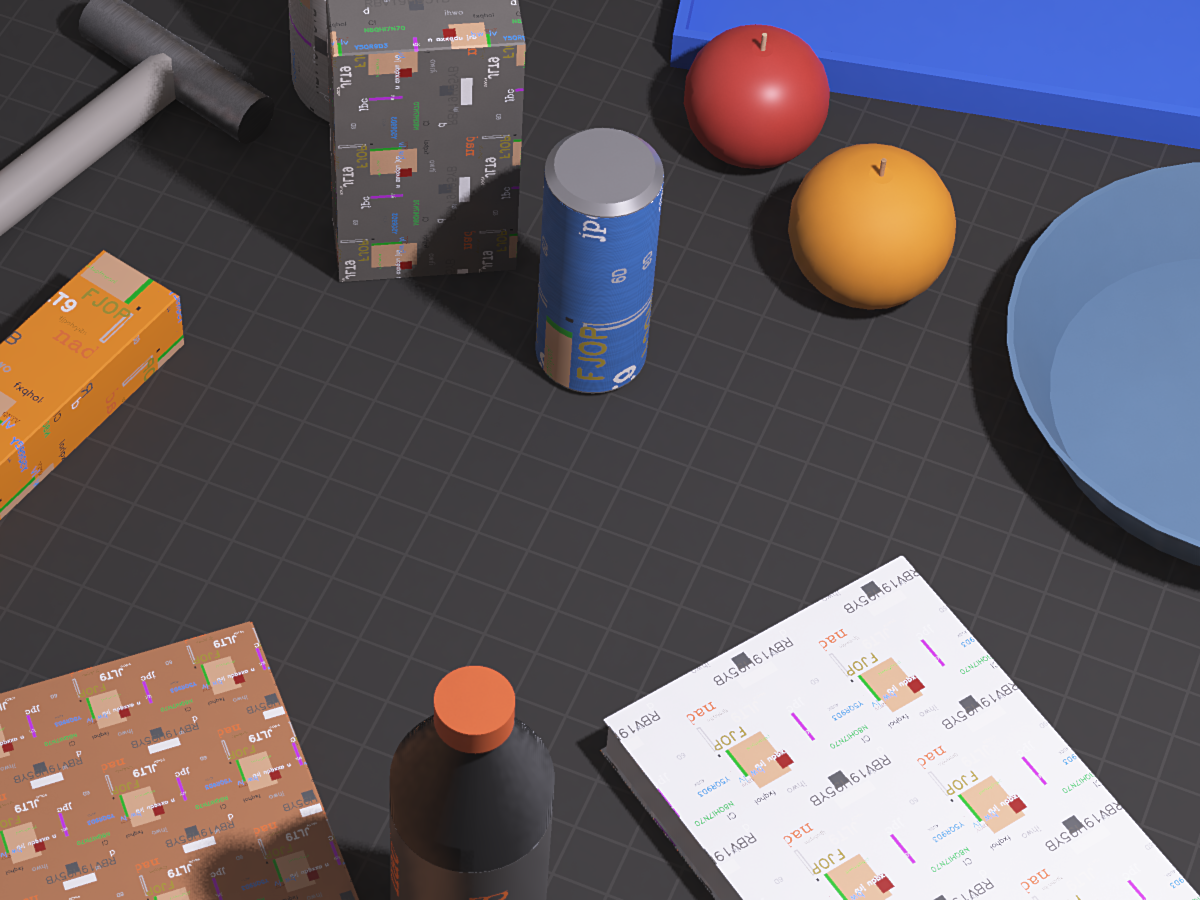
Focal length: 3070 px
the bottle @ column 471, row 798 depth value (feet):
3.8
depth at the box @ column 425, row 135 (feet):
4.6
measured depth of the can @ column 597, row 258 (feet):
4.5
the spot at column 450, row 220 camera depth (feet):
4.8
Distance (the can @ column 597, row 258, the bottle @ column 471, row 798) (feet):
1.0
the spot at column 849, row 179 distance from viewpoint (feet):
4.7
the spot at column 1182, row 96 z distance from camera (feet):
5.2
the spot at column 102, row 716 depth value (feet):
4.3
